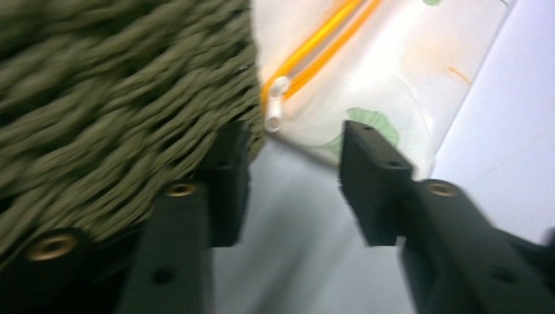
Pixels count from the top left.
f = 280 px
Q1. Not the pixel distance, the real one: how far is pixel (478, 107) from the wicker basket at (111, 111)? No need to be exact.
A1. My estimate is 175 millimeters.

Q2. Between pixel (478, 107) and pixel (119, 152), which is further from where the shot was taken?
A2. I think pixel (478, 107).

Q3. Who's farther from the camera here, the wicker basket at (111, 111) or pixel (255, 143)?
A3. Pixel (255, 143) lies farther out.

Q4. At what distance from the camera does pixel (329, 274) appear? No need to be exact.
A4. It's roughly 113 millimeters from the lens.

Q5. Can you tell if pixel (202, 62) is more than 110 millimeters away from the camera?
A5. nope

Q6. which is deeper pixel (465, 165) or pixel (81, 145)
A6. Pixel (465, 165), it's more distant.

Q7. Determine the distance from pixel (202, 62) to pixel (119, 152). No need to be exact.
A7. Somewhere around 33 millimeters.

